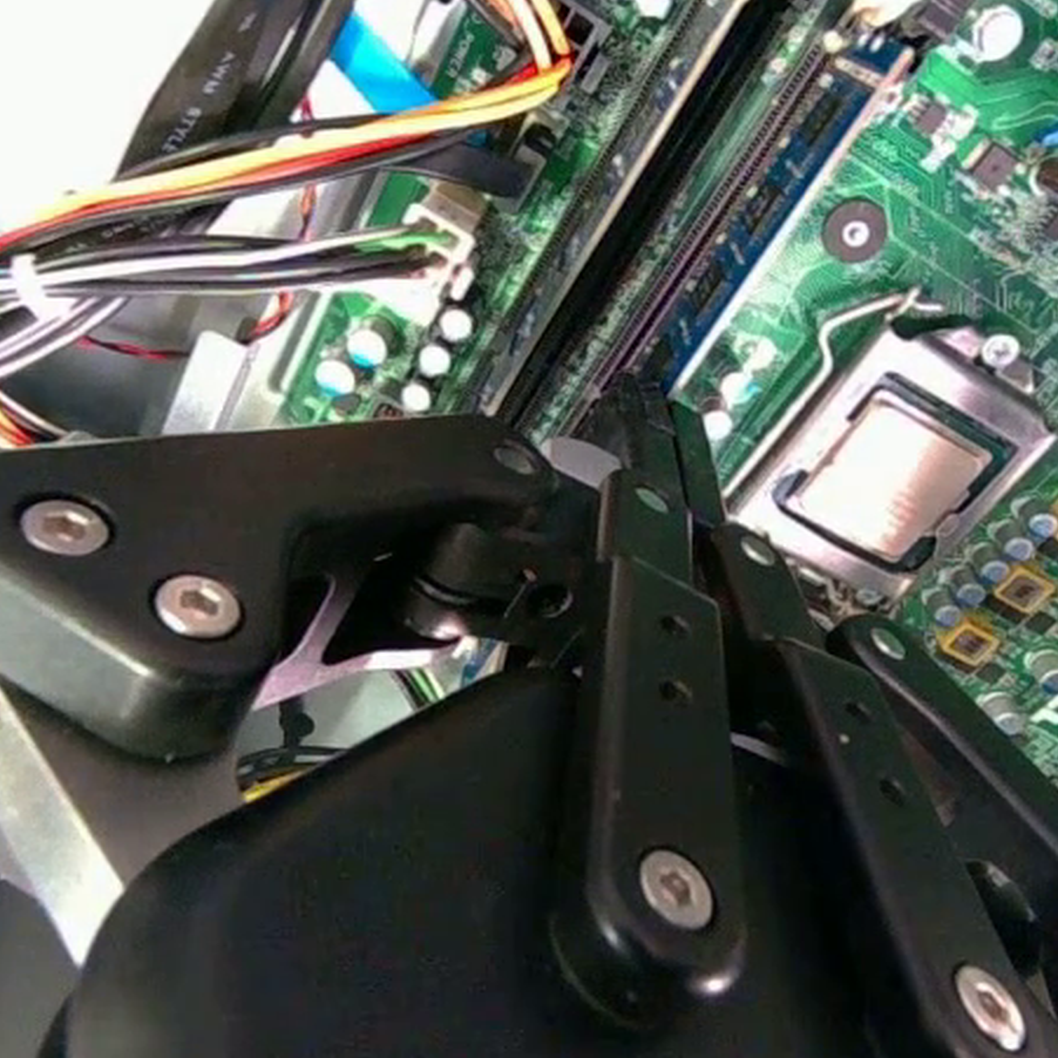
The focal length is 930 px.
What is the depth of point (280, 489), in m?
0.091
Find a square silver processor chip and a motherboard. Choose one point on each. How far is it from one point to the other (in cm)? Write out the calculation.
Square silver processor chip: pixel (899, 470), depth ~ 19.4 cm
Motherboard: pixel (988, 322), depth ~ 18.2 cm
Offset in the image plane ~ 3.2 cm
Depth offset = 19.4 - 18.2 = 1.2 cm
Total distance = sqrt(offset in the image plane**2 + depth offset**2) = sqrt(3.2**2 + 1.2**2) = 3.4 cm
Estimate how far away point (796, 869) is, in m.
0.083
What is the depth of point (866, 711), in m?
0.099
